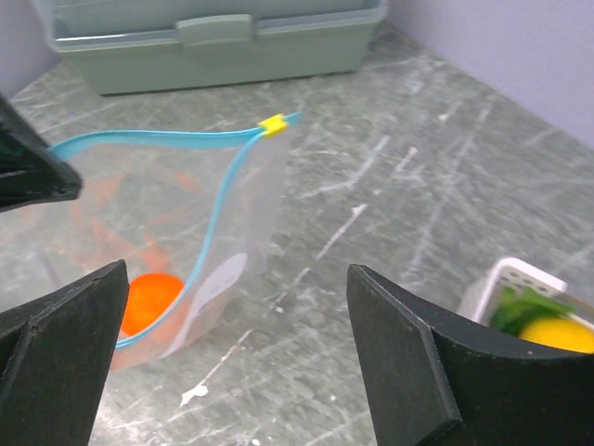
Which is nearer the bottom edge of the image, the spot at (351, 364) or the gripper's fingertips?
the spot at (351, 364)

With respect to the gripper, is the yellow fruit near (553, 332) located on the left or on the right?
right

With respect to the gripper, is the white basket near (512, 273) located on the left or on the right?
right

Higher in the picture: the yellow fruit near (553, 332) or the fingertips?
the fingertips

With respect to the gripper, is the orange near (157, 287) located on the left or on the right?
left

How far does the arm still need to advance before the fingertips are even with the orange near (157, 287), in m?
approximately 0.165 m

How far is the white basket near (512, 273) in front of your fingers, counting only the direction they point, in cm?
approximately 14.2 cm

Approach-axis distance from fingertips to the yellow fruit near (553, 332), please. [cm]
approximately 9.0 cm

